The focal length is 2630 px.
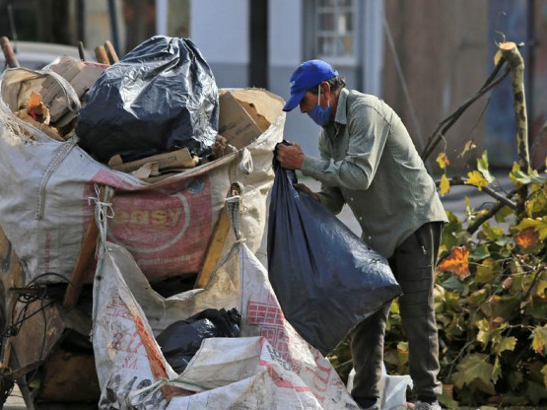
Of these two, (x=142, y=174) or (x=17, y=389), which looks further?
(x=17, y=389)

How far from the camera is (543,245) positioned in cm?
1251

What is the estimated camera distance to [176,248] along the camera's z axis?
10548 millimetres

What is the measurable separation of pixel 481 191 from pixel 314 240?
3.17m

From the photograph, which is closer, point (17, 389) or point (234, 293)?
point (234, 293)

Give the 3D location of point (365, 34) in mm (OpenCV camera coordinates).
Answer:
(1216, -2256, 34903)

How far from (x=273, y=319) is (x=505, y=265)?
9.07ft

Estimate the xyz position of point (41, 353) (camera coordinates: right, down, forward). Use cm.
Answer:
(-93, 60, 1056)

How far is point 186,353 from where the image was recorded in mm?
10009

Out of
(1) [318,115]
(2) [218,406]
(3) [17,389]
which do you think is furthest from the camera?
(3) [17,389]

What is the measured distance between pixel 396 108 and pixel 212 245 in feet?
77.9

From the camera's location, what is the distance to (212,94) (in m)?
11.0

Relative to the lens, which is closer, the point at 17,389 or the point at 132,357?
the point at 132,357

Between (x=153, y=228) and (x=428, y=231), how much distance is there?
1305 millimetres

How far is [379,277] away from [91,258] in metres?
1.18

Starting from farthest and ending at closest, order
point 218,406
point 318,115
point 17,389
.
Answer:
point 17,389
point 318,115
point 218,406

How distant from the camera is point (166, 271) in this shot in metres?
10.6

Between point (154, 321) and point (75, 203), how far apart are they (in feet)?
1.89

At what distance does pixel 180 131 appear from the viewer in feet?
34.6

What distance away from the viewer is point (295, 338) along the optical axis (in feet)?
32.8

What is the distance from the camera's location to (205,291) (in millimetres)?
10641

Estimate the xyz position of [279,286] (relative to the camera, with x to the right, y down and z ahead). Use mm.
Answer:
(23, 322, 10430)

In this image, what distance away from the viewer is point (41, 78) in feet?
38.4
